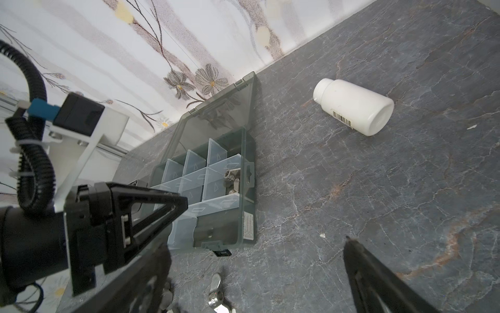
### If the white bottle seen at (356,106) were shoved to the right across the picture, would it head toward the middle or the edge?
the edge

### If I widen the canvas only on the side opposite where the white bottle seen at (356,106) lies relative to the gripper, do I extend the left or right edge?
left

### Would a small pan to the left move the barcode closer to the edge of the picture?
yes

